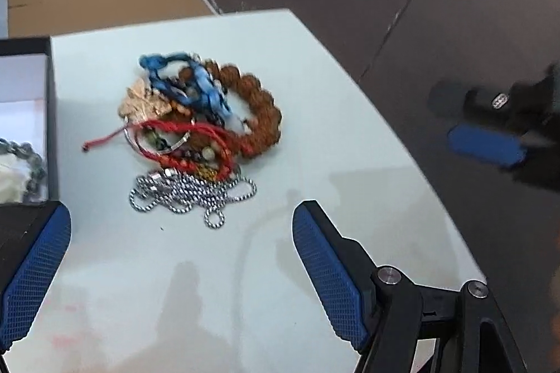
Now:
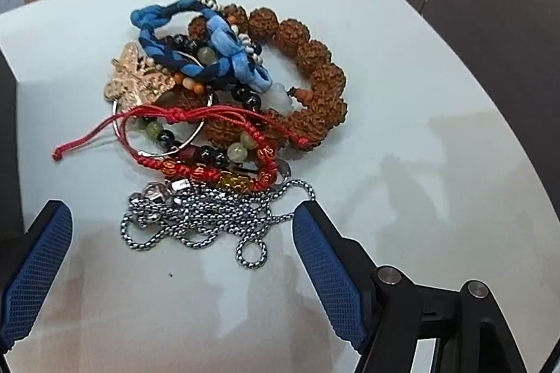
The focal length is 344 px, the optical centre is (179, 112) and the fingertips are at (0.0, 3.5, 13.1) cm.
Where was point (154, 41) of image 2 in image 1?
[159, 79]
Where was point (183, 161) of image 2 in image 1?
[174, 157]
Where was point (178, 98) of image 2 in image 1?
[171, 117]
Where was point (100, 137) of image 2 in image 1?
[115, 138]
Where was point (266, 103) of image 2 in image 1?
[227, 126]
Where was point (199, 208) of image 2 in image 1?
[181, 187]
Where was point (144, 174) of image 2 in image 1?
[144, 164]
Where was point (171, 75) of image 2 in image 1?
[169, 102]
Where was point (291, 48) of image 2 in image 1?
[247, 93]
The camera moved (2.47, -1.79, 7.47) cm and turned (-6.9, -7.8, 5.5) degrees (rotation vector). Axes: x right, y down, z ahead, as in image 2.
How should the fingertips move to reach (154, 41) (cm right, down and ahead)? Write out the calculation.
Match in image 1: (159, 79)
Lens distortion: small
With the camera's turn undone = (159, 79) rotated by (6.9, 7.8, -5.5) degrees = (201, 36)
Disparity in x = 201 − 154 = 47 px
Pixels from centre = 201 − 179 = 22 px
Depth = (focal length × move right − pixels from centre × move ahead) / disparity = (344 × 2.47 − 22 × 7.47) / 47 = (849.68 − 164.34) / 47 = 685.34 / 47 = 14.6 cm
Right of the camera = (x − centre x) × depth / focal length = (154 − 179) × 14.6 / 344 = -1.1 cm
Down from the camera = (y − centre y) × depth / focal length = (41 − 112) × 14.6 / 344 = -3.0 cm
From the fingertips = (right, down, depth) − fingertips = (-1.1, -3.0, 14.6) − (0.0, 3.5, 13.1) = (-1.1, -6.5, 1.5) cm
Would the fingertips close on that exact spot? no
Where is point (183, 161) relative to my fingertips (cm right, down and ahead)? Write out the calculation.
Match in image 1: (174, 157)
Lens distortion: small
With the camera's turn undone = (174, 157) rotated by (6.9, 7.8, -5.5) degrees = (223, 114)
Disparity in y = 114 − 161 = -47 px
Pixels from centre = 114 − 112 = 2 px
Depth = (focal length × move down − pixels from centre × move ahead) / disparity = (344 × (-1.79) − 2 × 7.47) / (-47) = (-615.76 − 14.94) / (-47) = -630.7 / (-47) = 13.4 cm
Right of the camera = (x − centre x) × depth / focal length = (183 − 179) × 13.4 / 344 = 0.2 cm
Down from the camera = (y − centre y) × depth / focal length = (161 − 112) × 13.4 / 344 = 1.9 cm
From the fingertips = (right, down, depth) − fingertips = (0.2, 1.9, 13.4) − (0.0, 3.5, 13.1) = (0.2, -1.6, 0.3) cm
Would the fingertips close on that exact spot? maybe
